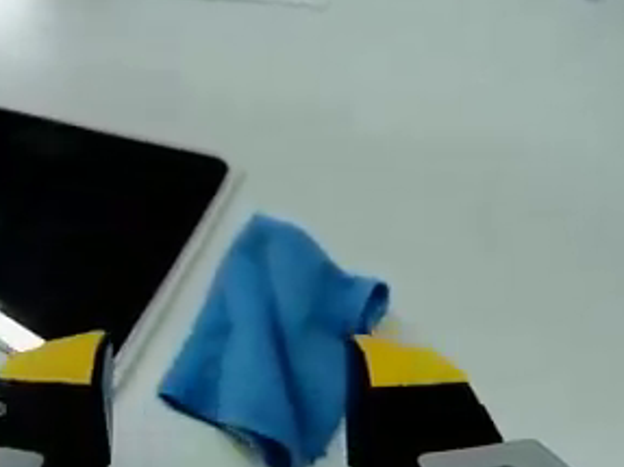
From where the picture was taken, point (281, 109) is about 316 mm away.
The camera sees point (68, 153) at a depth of 271 mm.
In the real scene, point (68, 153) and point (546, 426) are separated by 320 mm, point to point.
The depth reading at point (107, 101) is 317 mm.
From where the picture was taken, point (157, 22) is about 411 mm away.
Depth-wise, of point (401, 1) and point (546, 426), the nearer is point (546, 426).
